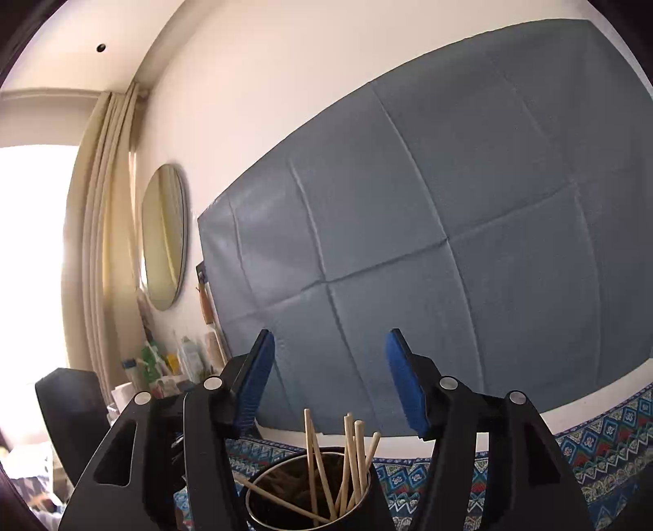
In this image, the depth of point <493, 237> is roughly 272 millimeters.
The camera is separated from point <511, 213> by 254 millimeters.
Point <459, 226> is at a depth of 298 millimeters.
Point <125, 320> is at a depth of 860 millimeters.
